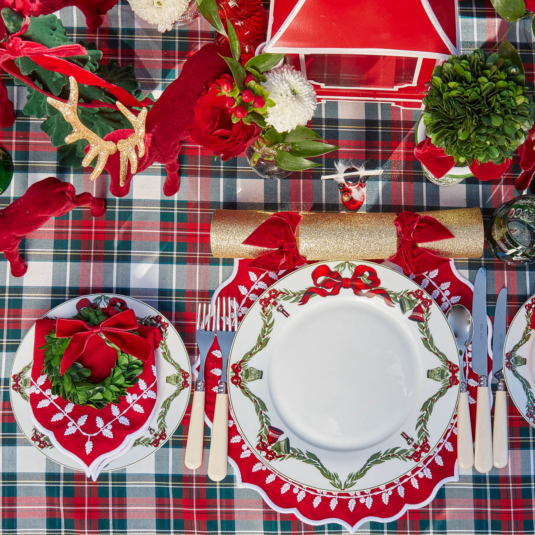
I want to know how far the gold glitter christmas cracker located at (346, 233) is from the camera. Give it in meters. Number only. 0.720
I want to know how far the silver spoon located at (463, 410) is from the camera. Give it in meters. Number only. 0.738
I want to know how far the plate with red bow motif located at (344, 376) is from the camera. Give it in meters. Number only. 0.750
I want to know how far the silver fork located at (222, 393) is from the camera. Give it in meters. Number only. 0.741
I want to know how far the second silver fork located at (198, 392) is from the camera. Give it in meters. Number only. 0.738
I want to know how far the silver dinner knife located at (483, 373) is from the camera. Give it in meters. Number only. 0.734
